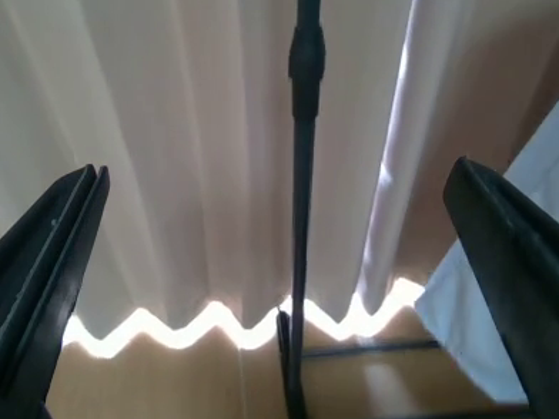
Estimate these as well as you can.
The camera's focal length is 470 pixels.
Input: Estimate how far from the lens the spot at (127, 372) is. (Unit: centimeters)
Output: Roughly 106.1 centimeters from the viewpoint.
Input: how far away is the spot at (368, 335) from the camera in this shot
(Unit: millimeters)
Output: 1140 millimeters.
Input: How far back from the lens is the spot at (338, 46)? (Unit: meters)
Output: Estimated at 0.587 meters.
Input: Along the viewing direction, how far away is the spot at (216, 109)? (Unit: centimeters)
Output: About 63.8 centimeters from the camera.
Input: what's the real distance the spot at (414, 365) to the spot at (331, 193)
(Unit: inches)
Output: Roughly 20.6 inches in a straight line.
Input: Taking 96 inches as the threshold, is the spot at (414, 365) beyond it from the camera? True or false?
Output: False
